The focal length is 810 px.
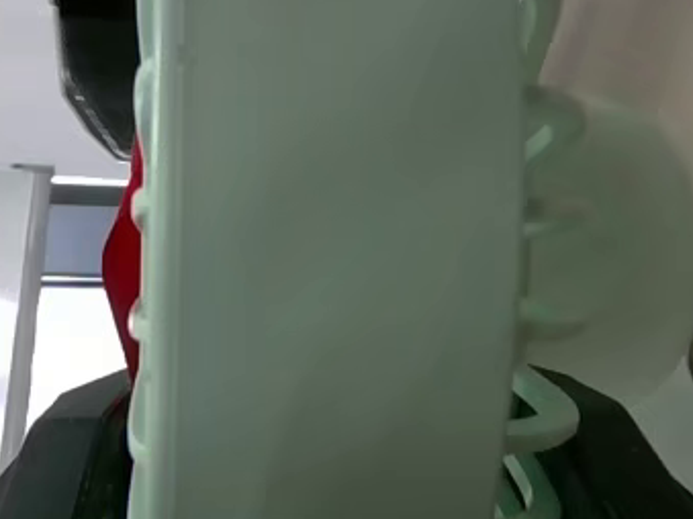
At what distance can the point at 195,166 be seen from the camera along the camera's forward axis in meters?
0.057

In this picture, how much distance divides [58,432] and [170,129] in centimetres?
3.0

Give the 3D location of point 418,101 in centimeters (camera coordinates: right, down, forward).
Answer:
(0.5, -1.2, 6.1)

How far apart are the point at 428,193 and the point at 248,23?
0.71 inches

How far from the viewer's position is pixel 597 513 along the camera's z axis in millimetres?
66

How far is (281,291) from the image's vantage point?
0.058 metres

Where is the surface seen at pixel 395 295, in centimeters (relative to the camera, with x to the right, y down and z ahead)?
(0.3, 0.3, 5.9)

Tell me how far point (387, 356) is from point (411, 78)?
21 mm

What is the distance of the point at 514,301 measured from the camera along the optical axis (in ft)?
0.195

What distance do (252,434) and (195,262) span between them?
1.3cm

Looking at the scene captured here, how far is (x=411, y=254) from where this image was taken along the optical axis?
5.9cm

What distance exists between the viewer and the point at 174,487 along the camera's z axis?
0.182 ft

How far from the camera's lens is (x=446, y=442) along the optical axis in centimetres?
5.9

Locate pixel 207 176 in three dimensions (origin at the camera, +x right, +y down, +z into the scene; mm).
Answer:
(-10, -6, 58)

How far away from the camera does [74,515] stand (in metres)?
0.060

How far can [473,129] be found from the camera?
0.061 meters

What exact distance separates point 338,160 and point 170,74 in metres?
0.013
